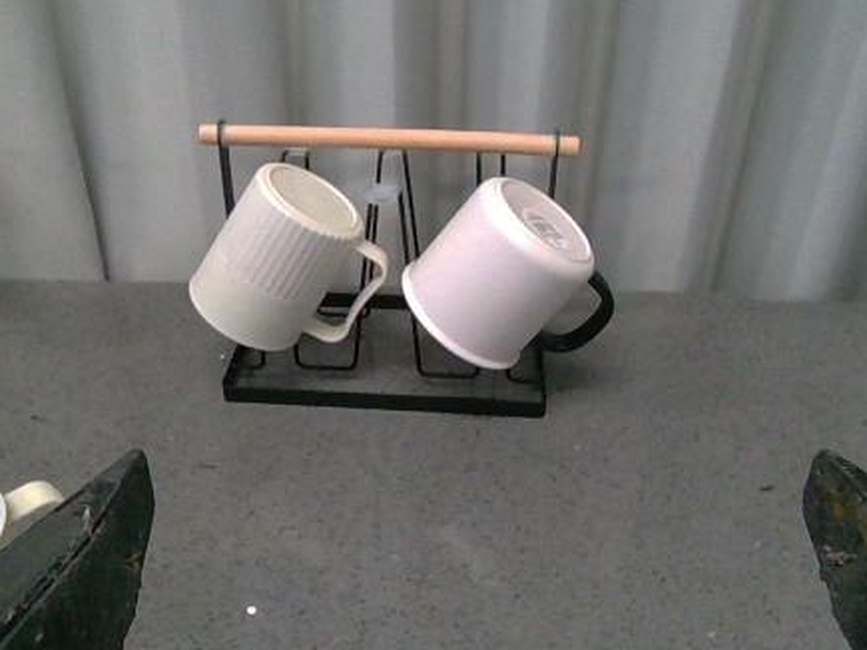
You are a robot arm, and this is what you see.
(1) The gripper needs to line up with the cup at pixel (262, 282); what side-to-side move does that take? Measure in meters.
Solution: Left by 0.092m
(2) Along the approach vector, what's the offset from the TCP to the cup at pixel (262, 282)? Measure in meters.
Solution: 0.345m
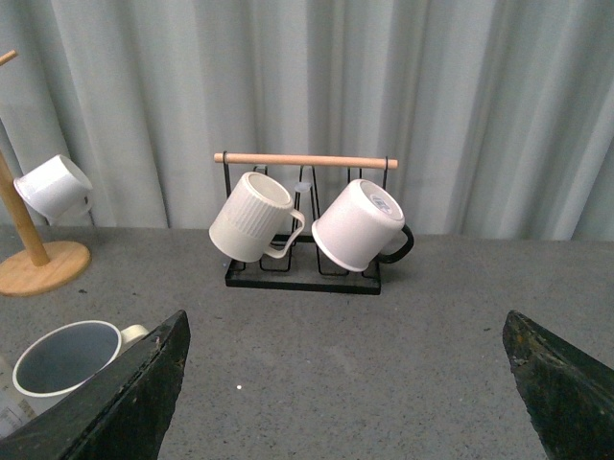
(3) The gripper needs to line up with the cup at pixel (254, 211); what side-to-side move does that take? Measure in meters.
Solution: Left by 0.074m
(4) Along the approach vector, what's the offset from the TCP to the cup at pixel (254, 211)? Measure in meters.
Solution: 0.347m
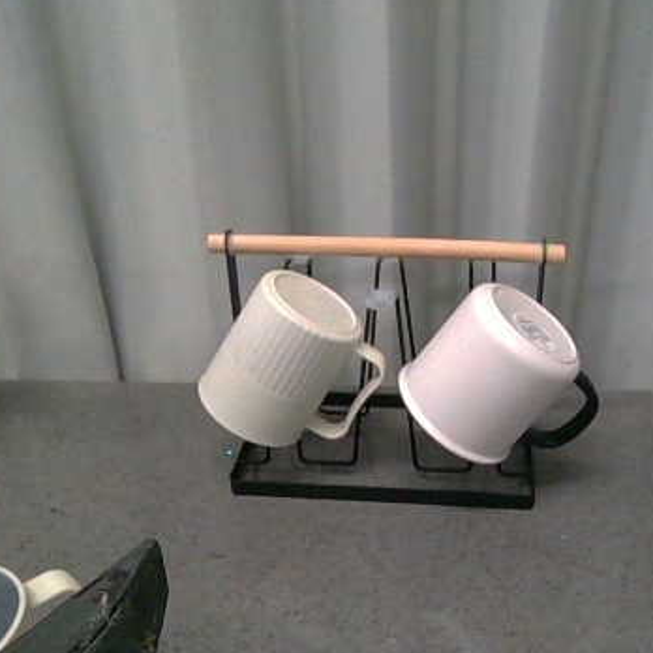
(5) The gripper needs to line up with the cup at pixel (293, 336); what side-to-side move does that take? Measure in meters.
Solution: Left by 0.074m
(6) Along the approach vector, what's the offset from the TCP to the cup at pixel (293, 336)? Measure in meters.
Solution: 0.346m
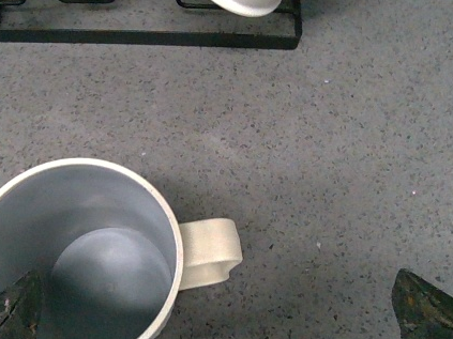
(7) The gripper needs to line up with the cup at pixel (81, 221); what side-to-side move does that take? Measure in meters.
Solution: Left by 0.059m
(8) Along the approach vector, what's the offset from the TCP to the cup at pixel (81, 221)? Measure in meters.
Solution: 0.118m
